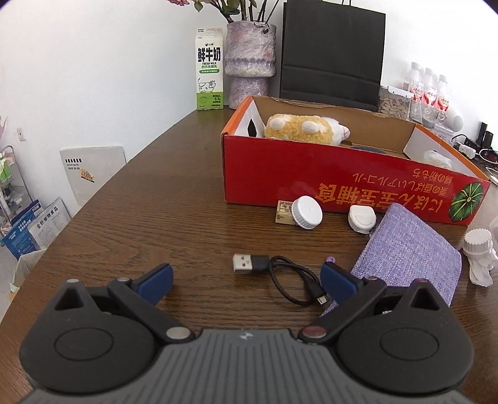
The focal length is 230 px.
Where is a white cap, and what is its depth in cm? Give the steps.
Pixel: (307, 211)
Endpoints: (298, 198), (315, 226)
Span in pixels = sqrt((315 - 298)**2 + (226 - 198)**2) = 33 px
Real span ~ 2.9 cm
Distance from the camera = focal length * real span / span in pixels = 230 * 2.9 / 33 = 20.2 cm
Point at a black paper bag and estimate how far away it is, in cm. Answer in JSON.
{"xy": [332, 55], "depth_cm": 44.8}
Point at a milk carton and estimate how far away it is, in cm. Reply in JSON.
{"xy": [210, 38], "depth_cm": 47.4}
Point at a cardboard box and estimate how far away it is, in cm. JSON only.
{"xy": [265, 171], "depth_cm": 20.3}
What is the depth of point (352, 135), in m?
0.384
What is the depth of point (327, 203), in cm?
21.5
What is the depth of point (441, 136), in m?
0.471
